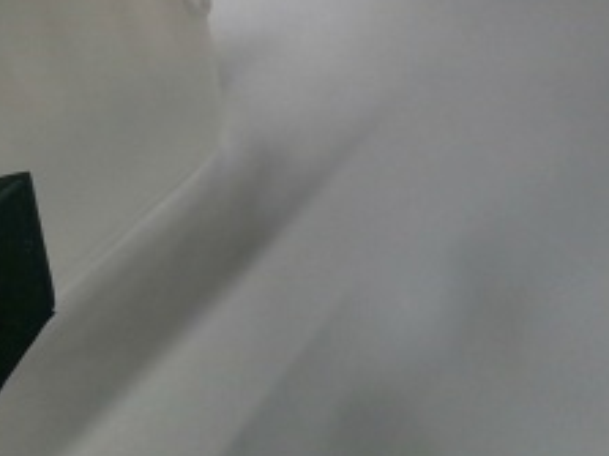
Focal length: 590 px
How far do you reckon pixel column 457, row 75 is from pixel column 45, row 367?
1) 0.280 m 2) 0.157 m

2

Given 0.1 m, is pixel column 17, row 233 nearer the camera than that?
1) Yes 2) No

1

How far does pixel column 432, row 323 lie from the point of view of this shot?
1) 0.074 m 2) 0.153 m

2

How far off is pixel column 121, row 113 from whoever took this picture?
1) 0.148 m 2) 0.075 m 3) 0.019 m 4) 0.038 m

1

From where this photo was taken, how far away is pixel column 457, row 75?
1) 0.386 m 2) 0.202 m

2

